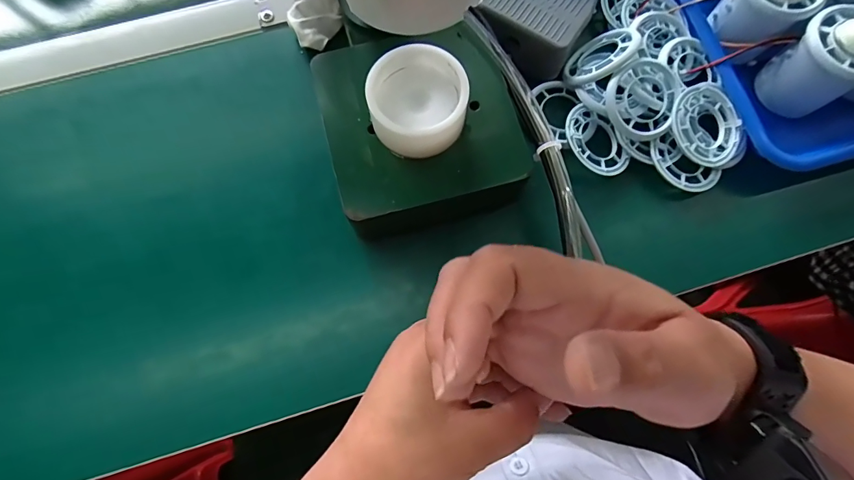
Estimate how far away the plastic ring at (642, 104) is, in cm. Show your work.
Edge pixels: (642, 58), (642, 141)
Real size ≈ 5.9 cm
Size in the image = 141 − 58 = 83 px
Focal length ≈ 420 px
Distance from the camera = focal length × real size / size in the image = 420 × 5.9 / 83 = 29.9 cm
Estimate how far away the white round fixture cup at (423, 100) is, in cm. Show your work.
Edge pixels: (418, 43), (418, 158)
Real size ≈ 7.1 cm
Size in the image = 158 − 43 = 115 px
Distance from the camera = focal length × real size / size in the image = 420 × 7.1 / 115 = 25.9 cm
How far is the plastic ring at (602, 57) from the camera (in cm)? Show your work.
Edge pixels: (563, 80), (640, 35)
Real size ≈ 6.6 cm
Size in the image = √((640 − 563)² + (80 − 35)²) = 89 px
Distance from the camera = focal length × real size / size in the image = 420 × 6.6 / 89 = 31.1 cm
